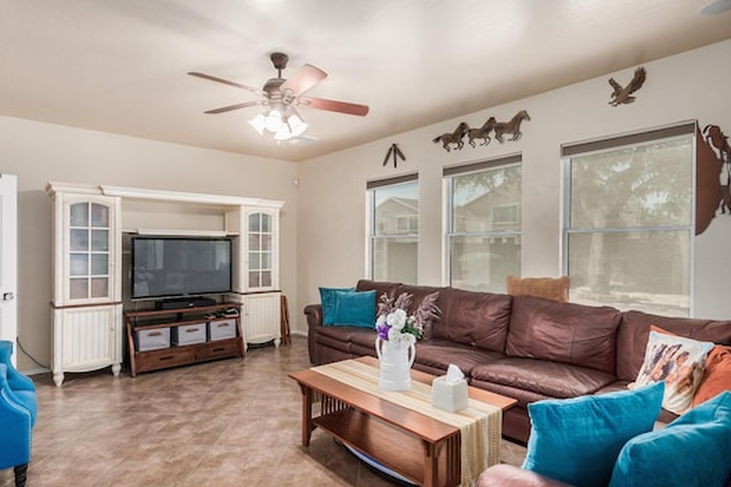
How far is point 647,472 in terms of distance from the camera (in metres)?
1.17

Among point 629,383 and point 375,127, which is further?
point 375,127

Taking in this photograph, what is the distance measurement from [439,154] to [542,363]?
2357 mm

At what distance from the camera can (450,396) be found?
217 centimetres

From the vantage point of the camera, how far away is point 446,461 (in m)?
2.17

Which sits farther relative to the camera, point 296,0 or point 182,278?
point 182,278

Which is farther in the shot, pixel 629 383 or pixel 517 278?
pixel 517 278

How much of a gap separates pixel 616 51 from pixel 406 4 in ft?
5.19

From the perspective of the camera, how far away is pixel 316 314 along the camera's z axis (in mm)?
4525

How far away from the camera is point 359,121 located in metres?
4.33

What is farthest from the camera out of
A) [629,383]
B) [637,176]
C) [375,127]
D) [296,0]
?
[375,127]

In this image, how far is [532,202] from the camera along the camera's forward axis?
375cm

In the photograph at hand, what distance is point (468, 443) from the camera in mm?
2044

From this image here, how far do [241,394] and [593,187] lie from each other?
347 centimetres

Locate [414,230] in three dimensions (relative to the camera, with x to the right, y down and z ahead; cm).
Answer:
(56, -15, 485)

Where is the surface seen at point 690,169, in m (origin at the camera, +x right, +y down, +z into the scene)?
(2.24, -0.51, 3.01)

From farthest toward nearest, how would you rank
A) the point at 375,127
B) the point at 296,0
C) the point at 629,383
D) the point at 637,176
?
the point at 375,127 → the point at 637,176 → the point at 629,383 → the point at 296,0

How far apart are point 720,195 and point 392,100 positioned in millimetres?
2439

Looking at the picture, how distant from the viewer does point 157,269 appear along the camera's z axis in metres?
4.57

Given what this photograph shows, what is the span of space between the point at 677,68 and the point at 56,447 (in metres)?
4.86

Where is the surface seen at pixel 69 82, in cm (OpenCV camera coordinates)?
(-232, -126, 318)

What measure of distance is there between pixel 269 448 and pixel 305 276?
3610 mm

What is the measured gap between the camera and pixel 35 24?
2365 mm
